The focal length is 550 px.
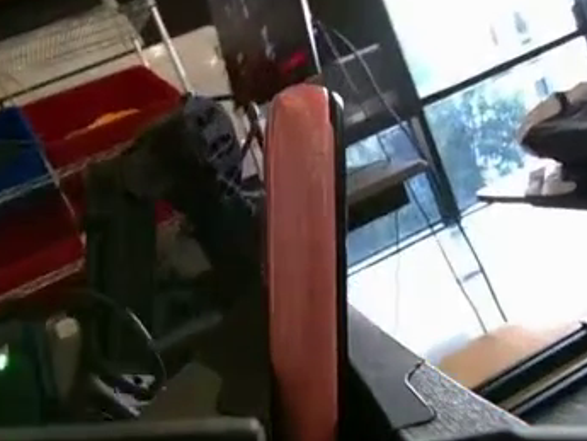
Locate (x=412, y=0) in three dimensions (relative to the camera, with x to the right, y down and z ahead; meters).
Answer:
(0.671, -1.251, 3.195)

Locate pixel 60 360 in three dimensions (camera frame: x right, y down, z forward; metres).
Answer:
(-0.127, 0.076, 0.288)

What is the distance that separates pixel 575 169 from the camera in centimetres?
129.4

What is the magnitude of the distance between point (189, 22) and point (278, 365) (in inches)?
141.49

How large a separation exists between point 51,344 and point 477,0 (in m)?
3.52

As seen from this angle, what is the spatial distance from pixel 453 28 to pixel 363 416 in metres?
3.50

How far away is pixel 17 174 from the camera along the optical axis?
215.7 cm

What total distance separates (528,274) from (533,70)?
1516mm

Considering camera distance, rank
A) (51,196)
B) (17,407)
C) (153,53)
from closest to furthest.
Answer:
(17,407) → (51,196) → (153,53)

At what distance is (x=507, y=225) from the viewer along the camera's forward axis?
265.7 cm

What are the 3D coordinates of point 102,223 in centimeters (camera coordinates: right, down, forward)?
(-13.0, 0.2, 36.6)

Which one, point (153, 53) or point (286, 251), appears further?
point (153, 53)

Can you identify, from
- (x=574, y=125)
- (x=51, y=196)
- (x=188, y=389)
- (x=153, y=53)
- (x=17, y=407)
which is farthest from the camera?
(x=153, y=53)

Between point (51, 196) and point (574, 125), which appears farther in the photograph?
point (51, 196)

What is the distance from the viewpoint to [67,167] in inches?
85.96

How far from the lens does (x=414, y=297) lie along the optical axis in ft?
8.80

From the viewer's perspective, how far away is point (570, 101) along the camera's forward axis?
4.480ft

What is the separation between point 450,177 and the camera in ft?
10.47

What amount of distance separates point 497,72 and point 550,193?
224.0 centimetres

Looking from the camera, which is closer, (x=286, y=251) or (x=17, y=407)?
(x=286, y=251)

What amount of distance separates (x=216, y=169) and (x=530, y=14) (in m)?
3.55

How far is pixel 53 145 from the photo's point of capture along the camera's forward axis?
2169mm

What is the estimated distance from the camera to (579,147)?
1258mm
